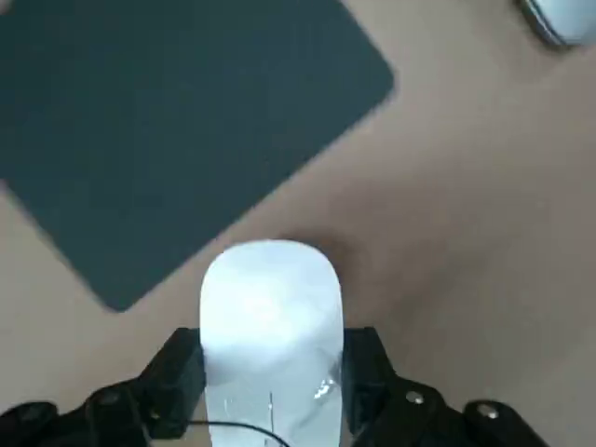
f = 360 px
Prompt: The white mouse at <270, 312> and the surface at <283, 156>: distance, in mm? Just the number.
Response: 86

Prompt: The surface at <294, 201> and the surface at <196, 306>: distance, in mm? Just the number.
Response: 85

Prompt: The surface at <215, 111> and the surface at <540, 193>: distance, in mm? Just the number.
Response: 164

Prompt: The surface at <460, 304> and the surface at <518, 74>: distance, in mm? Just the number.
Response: 113

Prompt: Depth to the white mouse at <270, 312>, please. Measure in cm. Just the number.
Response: 12.9

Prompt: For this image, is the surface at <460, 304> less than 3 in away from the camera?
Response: Nope

